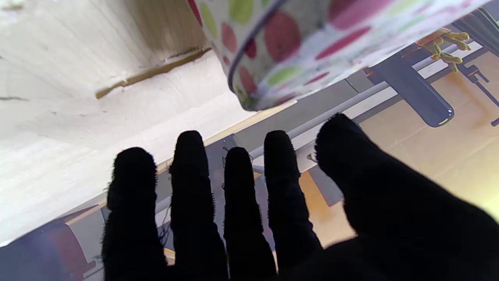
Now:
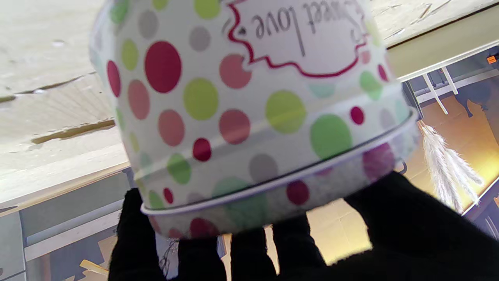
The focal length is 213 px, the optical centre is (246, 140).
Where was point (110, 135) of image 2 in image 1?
[168, 97]
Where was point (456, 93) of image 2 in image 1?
out of view
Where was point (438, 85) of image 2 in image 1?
out of view
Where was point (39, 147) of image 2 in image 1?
[107, 108]
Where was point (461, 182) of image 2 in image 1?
out of view
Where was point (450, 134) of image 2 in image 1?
out of view
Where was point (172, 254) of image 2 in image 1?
hidden
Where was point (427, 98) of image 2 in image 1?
out of view
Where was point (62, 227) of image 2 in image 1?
hidden
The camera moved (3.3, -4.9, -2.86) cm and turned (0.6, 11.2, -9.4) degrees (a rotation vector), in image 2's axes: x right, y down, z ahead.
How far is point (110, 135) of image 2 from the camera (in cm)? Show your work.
In image 1: (168, 97)
Lens distortion: small
With the camera's turn undone = (168, 97) rotated by (-0.6, -11.2, 9.4) degrees = (126, 78)
Shift in y = 78 - 135 = -57 px
Pixels from centre = 78 - 140 = -62 px
Depth = (focal length × move down - pixels from centre × move ahead) / shift = (213 × (-4.9) - (-62) × (-2.86)) / (-57) = (-1043.7 - 177.32) / (-57) = -1221.02 / (-57) = 21.4 cm
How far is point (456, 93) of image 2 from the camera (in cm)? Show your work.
In image 1: out of view, so can't triangulate
Depth ≈ 83.8 cm
